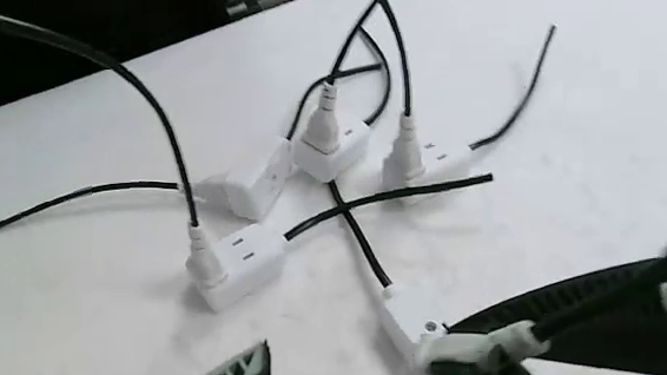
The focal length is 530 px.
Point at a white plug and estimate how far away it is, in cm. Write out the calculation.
Pixel: (250, 255)
Edge pixels: (197, 288), (284, 239)
Apparent size = √((284 − 197)² + (288 − 239)²) = 100 px
True size ≈ 5.7 cm
Depth = focal length × true size / apparent size = 530 × 5.7 / 100 = 30.2 cm
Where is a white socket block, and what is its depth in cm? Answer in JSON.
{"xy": [324, 166], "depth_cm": 32.0}
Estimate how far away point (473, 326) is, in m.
0.163
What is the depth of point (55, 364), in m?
0.285
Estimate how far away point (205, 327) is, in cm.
28.9
